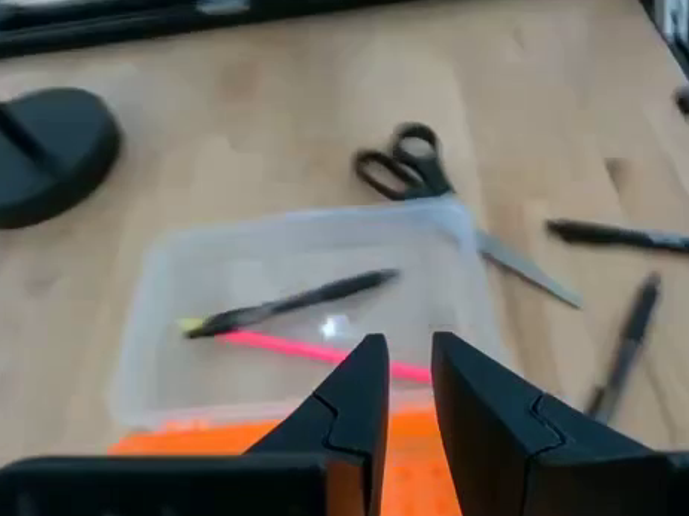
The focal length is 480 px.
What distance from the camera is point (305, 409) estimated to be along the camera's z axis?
7.0cm

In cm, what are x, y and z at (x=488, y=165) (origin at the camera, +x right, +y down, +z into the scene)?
(11.1, -7.1, 36.8)

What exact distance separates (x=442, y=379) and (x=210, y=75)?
18.57 inches

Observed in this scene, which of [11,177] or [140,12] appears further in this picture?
[140,12]

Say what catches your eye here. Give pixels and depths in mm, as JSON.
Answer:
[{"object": "pink pen", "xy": [271, 341], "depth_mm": 309}, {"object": "tray", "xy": [180, 290], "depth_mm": 348}, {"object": "dark pen", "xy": [290, 307], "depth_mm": 325}]

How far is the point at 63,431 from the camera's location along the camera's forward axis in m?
0.30

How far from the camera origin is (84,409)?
0.31 m

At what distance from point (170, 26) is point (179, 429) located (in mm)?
448

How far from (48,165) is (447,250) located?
1.103ft

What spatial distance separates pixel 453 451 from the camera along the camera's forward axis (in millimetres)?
89

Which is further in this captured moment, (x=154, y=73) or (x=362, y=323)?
(x=154, y=73)

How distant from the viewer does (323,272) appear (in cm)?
33.7

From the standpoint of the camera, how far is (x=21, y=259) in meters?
0.39

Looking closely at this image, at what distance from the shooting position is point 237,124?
441mm

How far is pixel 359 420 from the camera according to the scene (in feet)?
0.22

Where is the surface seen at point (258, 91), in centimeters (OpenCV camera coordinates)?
(-8.2, -15.9, 46.3)

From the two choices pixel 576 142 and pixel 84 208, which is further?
pixel 84 208

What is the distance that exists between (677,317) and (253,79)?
1.333 ft
